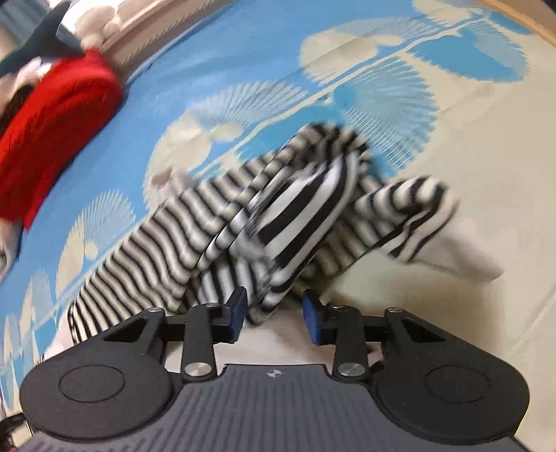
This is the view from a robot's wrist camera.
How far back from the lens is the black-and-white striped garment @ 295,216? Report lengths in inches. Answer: 6.6
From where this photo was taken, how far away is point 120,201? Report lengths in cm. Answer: 36.5
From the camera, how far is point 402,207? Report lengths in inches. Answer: 6.2
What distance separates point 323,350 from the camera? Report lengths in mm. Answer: 191
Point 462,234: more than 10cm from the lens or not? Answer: Yes
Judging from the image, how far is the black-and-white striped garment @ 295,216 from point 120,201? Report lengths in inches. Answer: 13.3
